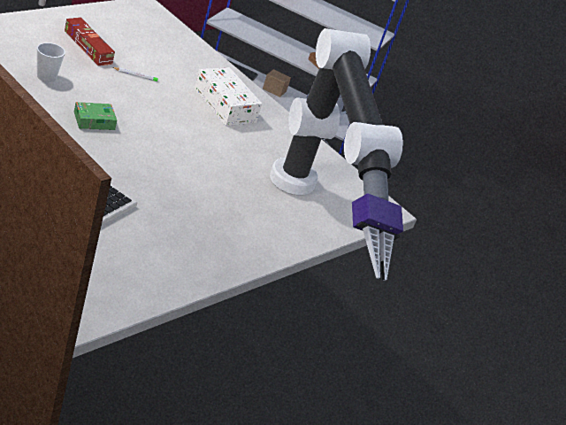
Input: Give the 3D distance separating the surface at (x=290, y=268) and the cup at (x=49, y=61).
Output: 0.80 m
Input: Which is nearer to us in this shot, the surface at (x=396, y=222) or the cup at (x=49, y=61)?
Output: the surface at (x=396, y=222)
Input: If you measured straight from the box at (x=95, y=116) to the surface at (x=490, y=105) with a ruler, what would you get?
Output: 2.65 m
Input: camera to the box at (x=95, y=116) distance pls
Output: 2.39 m
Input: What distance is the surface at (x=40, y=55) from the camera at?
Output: 2.46 m
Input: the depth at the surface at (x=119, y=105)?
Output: 2.51 m
